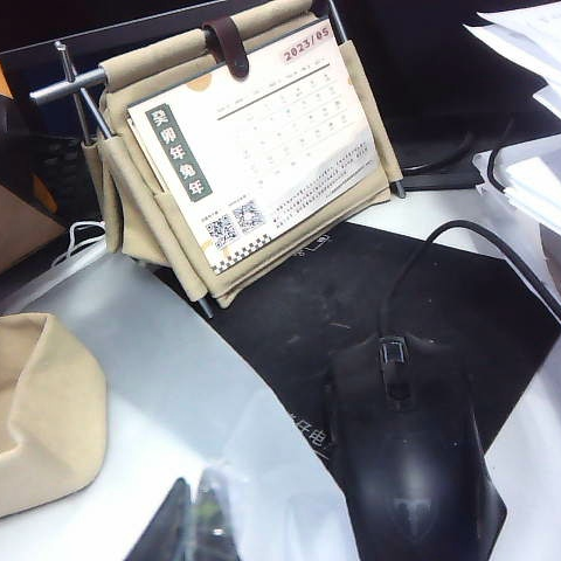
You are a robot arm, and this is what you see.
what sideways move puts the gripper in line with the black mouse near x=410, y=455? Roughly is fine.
Roughly 7 centimetres right.
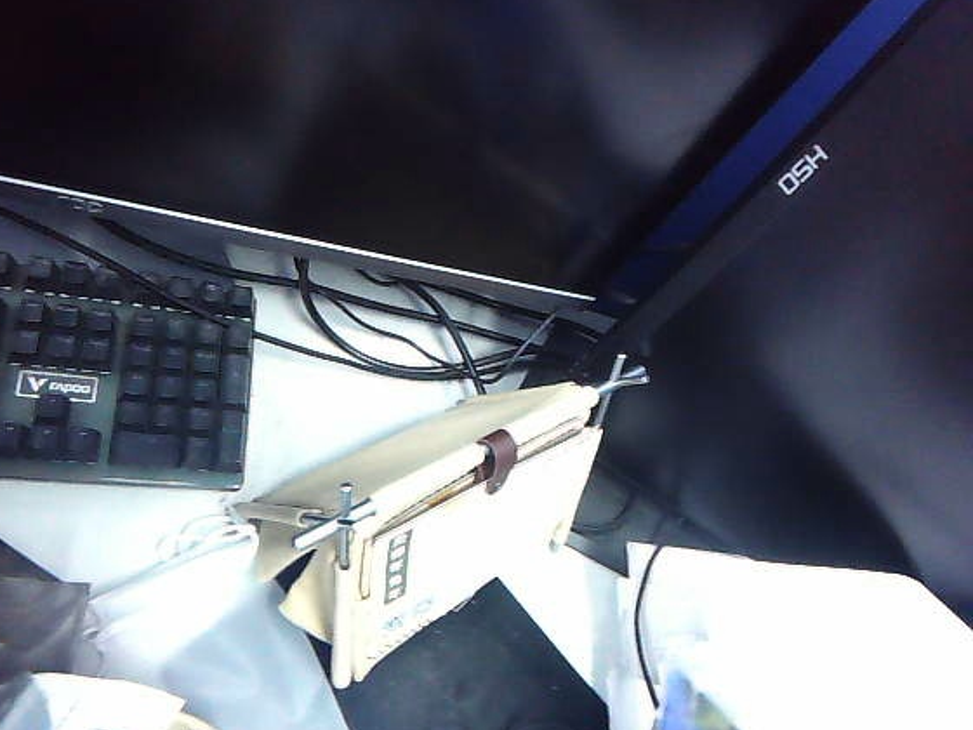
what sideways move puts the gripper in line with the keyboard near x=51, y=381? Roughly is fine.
Roughly 22 centimetres left.
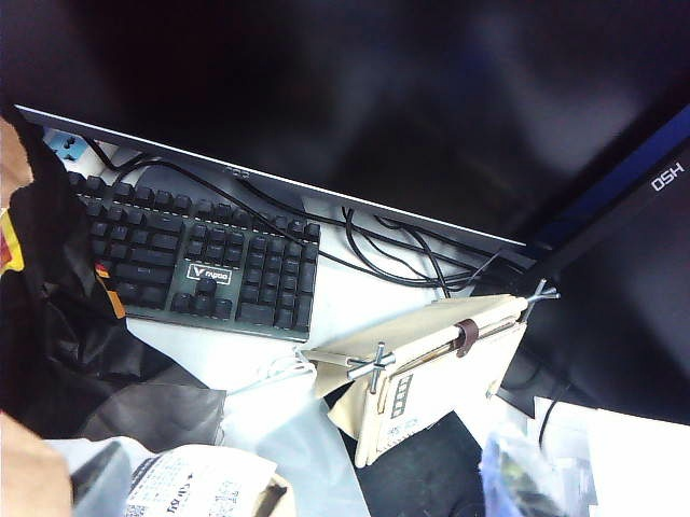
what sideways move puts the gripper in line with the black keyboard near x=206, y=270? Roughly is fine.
Roughly 15 centimetres left.
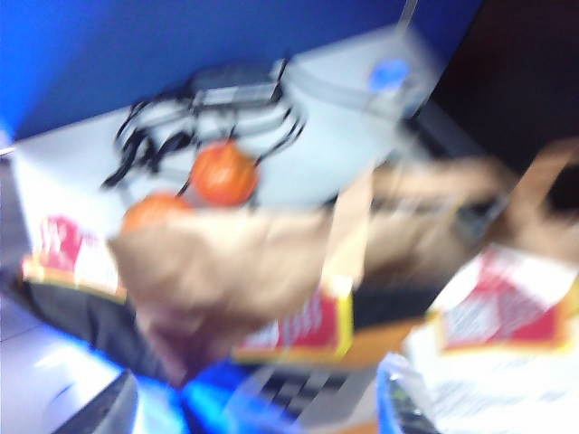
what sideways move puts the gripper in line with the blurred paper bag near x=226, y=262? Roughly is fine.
Roughly 3 centimetres left.
